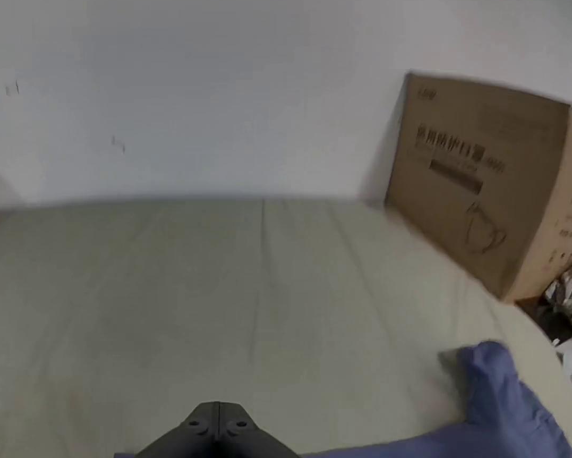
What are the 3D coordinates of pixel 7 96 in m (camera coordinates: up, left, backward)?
(0.450, 0.790, -0.582)

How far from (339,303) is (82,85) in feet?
2.842

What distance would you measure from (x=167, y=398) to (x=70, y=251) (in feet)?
1.409

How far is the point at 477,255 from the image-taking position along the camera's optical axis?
710 millimetres

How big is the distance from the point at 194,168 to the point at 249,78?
0.319 meters

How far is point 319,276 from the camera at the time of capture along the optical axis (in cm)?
57.7

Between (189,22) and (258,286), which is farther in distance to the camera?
(189,22)

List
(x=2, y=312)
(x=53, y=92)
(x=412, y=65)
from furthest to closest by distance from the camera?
(x=412, y=65)
(x=53, y=92)
(x=2, y=312)

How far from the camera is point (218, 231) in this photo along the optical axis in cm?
68.8

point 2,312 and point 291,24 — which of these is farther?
point 291,24

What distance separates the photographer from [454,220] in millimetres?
796

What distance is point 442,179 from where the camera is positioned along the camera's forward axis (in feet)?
2.772

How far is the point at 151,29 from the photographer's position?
0.670 metres

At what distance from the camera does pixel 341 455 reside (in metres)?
0.258

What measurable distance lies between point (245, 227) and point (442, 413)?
0.572m

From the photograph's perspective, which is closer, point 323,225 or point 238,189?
point 323,225

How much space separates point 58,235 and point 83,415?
516 millimetres

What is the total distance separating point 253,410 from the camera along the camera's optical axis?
0.294m

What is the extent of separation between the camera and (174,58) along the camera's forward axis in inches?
28.60

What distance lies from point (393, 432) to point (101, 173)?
3.110 feet

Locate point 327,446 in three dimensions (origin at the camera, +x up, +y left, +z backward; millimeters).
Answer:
(-229, -57, -268)

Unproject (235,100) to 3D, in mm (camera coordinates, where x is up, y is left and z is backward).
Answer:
(379, 131, -829)

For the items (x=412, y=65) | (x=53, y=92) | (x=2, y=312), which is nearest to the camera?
(x=2, y=312)
